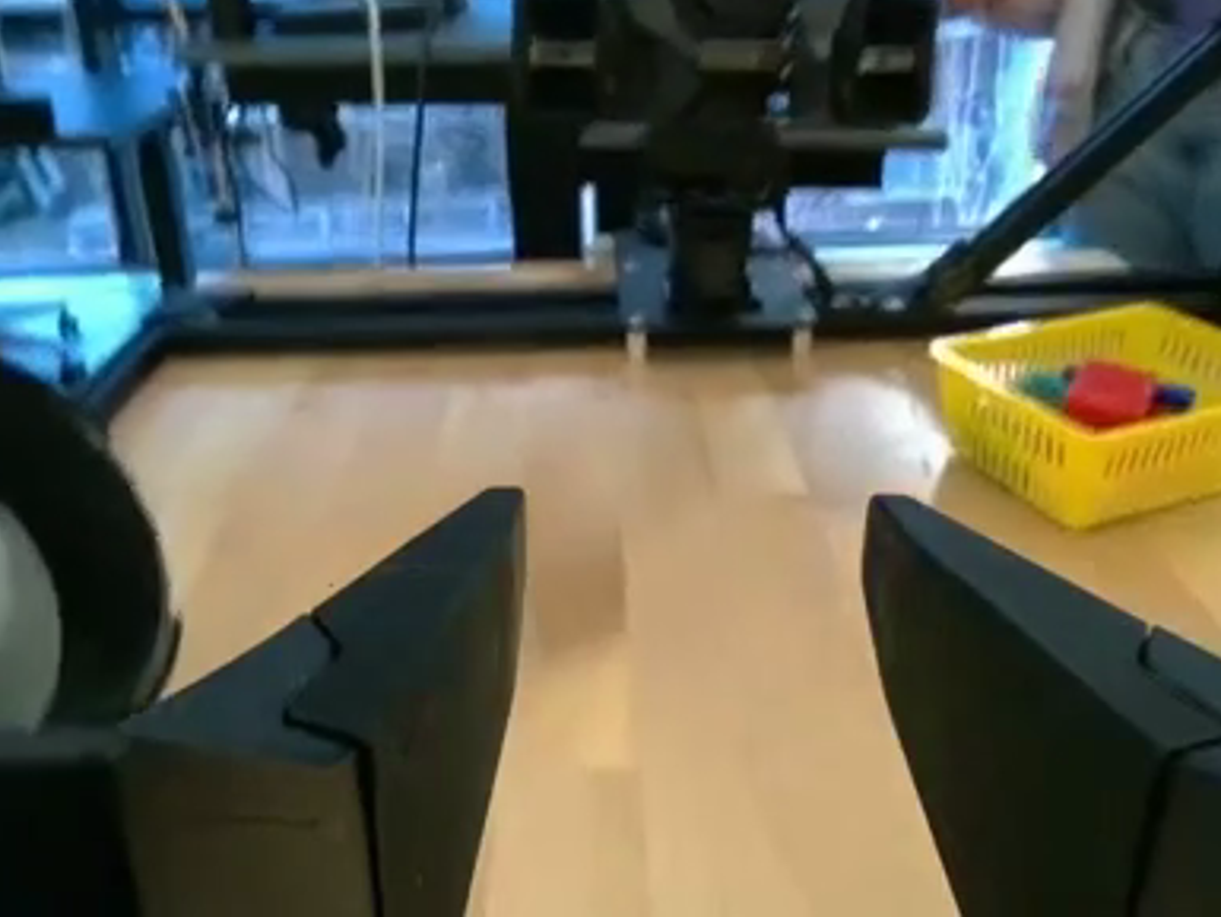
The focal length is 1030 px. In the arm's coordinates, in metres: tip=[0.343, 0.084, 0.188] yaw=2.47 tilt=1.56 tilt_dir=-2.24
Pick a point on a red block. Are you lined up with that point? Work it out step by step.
Red block: pixel (1111, 395)
Going straight down, the gripper lands: below the picture
Offset right in the picture ≈ 0.233 m
Offset up in the picture ≈ 0.353 m
Picture right, in the arm's axes = (cos(yaw), sin(yaw)) = (cos(2.47), sin(2.47)) = (-0.783, 0.622)
Picture up, in the arm's axes = (-sin(yaw), cos(yaw)) = (-0.622, -0.783)
Move = offset right * picture right + offset up * picture up = 0.233 * (-0.783, 0.622) + 0.353 * (-0.622, -0.783) = (-0.402, -0.131) m
New position = tip + move = (0.343, 0.084) + (-0.402, -0.131) = (-0.059, -0.047) m
Length of the move = sqrt((-0.402)^2 + (-0.131)^2) = 0.423 m
Lined up (within 0.02 m)? 0.423 >= 0.02, so no
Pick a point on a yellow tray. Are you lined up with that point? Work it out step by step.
Yellow tray: pixel (1098, 474)
Going straight down, the gripper lands: below the picture
Offset right in the picture ≈ 0.205 m
Offset up in the picture ≈ 0.302 m
Picture right, in the arm's axes = (cos(yaw), sin(yaw)) = (cos(2.47), sin(2.47)) = (-0.783, 0.622)
Picture up, in the arm's axes = (-sin(yaw), cos(yaw)) = (-0.622, -0.783)
Move = offset right * picture right + offset up * picture up = 0.205 * (-0.783, 0.622) + 0.302 * (-0.622, -0.783) = (-0.348, -0.109) m
New position = tip + move = (0.343, 0.084) + (-0.348, -0.109) = (-0.005, -0.025) m
Length of the move = sqrt((-0.348)^2 + (-0.109)^2) = 0.365 m
Lined up (within 0.02 m)? 0.365 >= 0.02, so no
